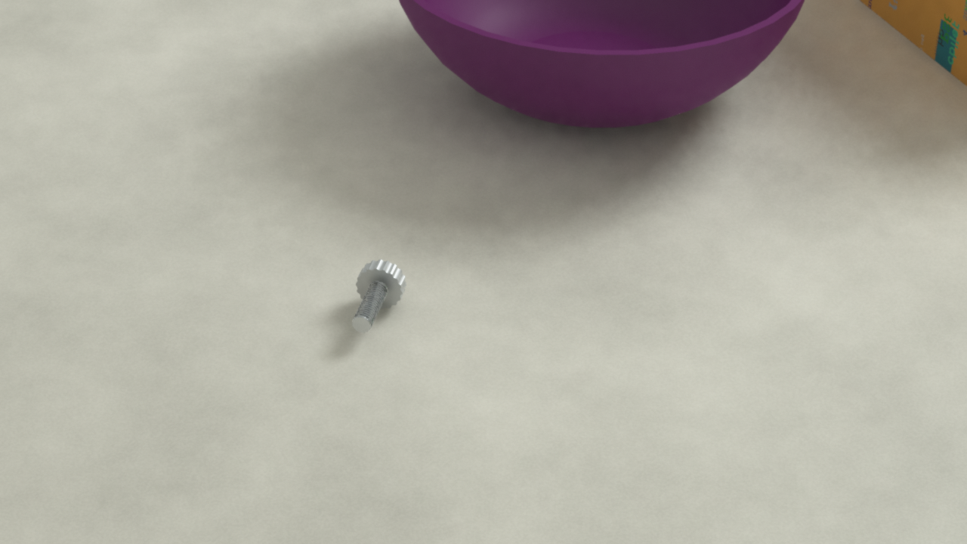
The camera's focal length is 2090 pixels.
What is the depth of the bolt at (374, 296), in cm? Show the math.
Real size ≈ 1.2 cm
Endpoints: (357, 288), (391, 305)
Size in the image = √((391 - 357)² + (305 - 288)²) = 38 px
Depth = focal length · real size / size in the image = 2090 · 1.2 / 38 = 66.0 cm
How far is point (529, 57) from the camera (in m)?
0.662
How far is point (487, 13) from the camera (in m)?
0.761
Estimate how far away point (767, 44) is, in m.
0.684
